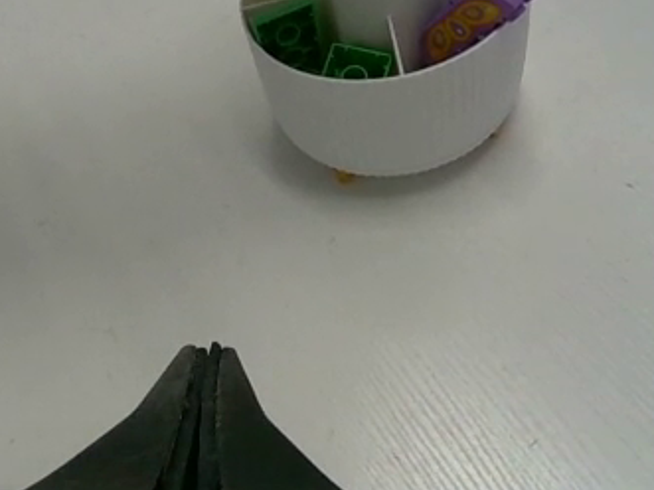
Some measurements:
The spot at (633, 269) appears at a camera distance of 40.0 cm.
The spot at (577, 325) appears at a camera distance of 38.8 cm.
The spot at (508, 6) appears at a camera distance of 36.1 cm.
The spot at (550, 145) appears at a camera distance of 45.0 cm.
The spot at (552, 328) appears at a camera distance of 38.9 cm.
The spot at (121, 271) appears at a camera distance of 44.7 cm.
